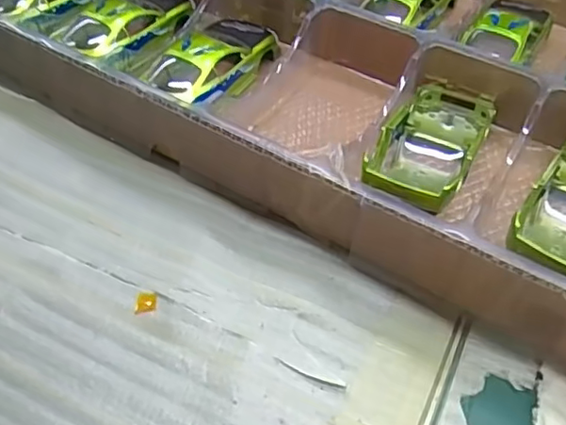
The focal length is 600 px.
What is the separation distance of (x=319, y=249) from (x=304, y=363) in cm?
7.2

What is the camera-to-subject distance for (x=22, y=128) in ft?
1.34

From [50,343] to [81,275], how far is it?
0.04m

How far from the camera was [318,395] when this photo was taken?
0.29 m

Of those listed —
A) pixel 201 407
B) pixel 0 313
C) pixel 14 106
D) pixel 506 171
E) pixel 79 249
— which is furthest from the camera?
pixel 14 106

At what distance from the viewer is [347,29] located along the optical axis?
428mm

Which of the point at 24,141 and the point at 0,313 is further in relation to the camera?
the point at 24,141

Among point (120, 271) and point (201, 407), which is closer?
point (201, 407)

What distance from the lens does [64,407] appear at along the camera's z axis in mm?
282

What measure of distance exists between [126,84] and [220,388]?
0.631 feet

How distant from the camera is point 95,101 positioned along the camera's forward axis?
0.39 meters

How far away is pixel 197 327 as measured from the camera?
1.014ft

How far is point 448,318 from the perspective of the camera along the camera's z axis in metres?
0.32

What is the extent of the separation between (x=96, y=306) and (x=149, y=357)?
0.05 m

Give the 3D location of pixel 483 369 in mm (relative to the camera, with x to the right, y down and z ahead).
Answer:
(99, 78, 300)

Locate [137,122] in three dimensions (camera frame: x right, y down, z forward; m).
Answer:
(-0.091, -0.056, 0.375)

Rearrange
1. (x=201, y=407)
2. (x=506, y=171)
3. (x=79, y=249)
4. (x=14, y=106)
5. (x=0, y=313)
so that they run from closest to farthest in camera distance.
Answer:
(x=201, y=407)
(x=0, y=313)
(x=79, y=249)
(x=506, y=171)
(x=14, y=106)

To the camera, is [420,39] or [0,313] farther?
[420,39]

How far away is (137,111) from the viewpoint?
36.9cm

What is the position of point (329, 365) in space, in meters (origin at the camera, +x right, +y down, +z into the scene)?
(0.023, 0.076, 0.299)

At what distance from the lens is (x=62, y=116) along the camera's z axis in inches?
16.32

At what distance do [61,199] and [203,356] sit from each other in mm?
143

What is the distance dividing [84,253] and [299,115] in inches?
6.94
